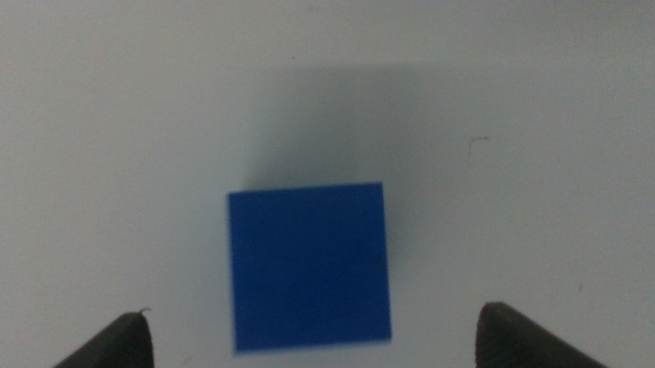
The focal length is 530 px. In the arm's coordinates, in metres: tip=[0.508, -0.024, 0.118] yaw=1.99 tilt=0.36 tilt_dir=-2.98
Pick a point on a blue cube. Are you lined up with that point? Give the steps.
Blue cube: at (308, 268)
Spot straight below the gripper: (295, 306)
Error right in the image ≈ 0.005 m
Error up in the image ≈ 0.011 m
Image right, in the arm's axes = (cos(yaw), sin(yaw)) = (cos(1.99), sin(1.99)) = (-0.407, 0.913)
Image up, in the arm's axes = (-sin(yaw), cos(yaw)) = (-0.913, -0.407)
Move = error right × image right + error up × image up = 0.005 × (-0.407, 0.913) + 0.011 × (-0.913, -0.407) = (-0.012, 0.000) m
New position = tip + move = (0.508, -0.024) + (-0.012, 0.000) = (0.496, -0.024) m
Length of the move = √((-0.012)² + 0.000²) = 0.012 m
Lined up (within 0.02 m)? 0.012 < 0.02, so yes
